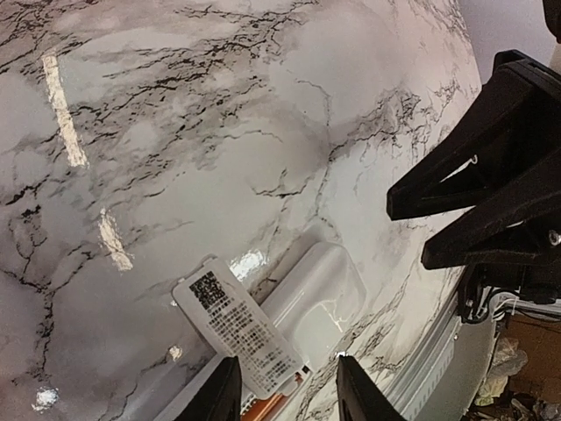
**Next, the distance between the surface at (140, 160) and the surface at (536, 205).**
Best guess: 13.1 centimetres.

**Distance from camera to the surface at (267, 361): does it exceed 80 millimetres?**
Yep.

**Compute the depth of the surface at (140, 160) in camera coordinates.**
Looks like 9.3 centimetres.

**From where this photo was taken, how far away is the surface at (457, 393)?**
I'd say 41.0 centimetres.

